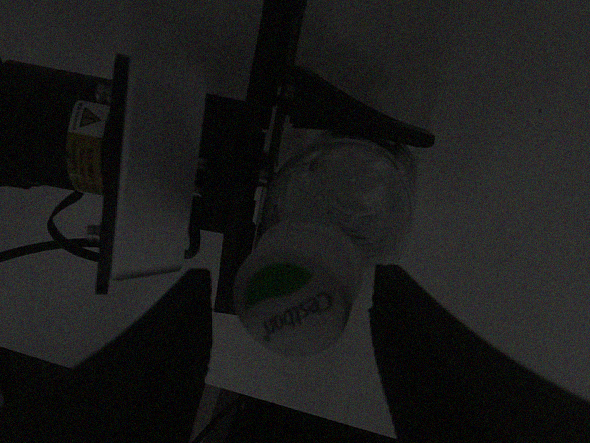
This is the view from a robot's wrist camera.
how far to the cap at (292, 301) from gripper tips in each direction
left 0.0 cm, down 0.1 cm, forward 0.1 cm

